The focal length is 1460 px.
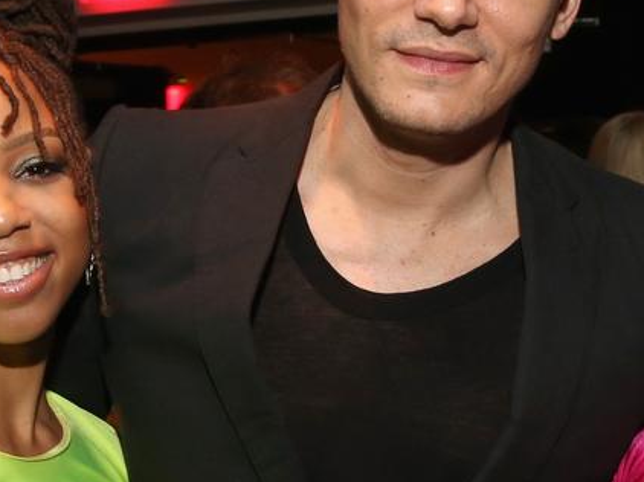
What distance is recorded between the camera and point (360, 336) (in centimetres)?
179

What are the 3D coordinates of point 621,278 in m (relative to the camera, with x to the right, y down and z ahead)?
(0.38, 0.05, 1.83)

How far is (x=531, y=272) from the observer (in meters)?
1.78

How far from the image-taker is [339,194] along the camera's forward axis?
1911 mm

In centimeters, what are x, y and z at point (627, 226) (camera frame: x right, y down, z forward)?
(40, -2, 190)

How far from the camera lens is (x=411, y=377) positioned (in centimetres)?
177

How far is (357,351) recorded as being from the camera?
1.78m

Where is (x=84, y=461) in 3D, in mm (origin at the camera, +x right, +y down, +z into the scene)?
(-291, 271, 1806)

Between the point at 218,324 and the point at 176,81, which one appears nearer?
the point at 218,324

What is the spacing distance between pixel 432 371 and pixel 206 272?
300 millimetres

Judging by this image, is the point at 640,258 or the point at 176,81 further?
the point at 176,81

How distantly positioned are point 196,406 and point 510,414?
1.23 ft

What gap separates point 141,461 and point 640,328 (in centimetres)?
64

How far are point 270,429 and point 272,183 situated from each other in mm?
328

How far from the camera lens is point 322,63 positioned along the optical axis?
248 inches

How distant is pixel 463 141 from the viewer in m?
1.87

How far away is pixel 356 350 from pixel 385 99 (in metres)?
0.31

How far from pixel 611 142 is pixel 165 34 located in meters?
3.62

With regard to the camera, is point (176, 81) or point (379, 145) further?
point (176, 81)

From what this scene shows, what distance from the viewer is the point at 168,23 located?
6644 mm

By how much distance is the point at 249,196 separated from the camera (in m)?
1.84
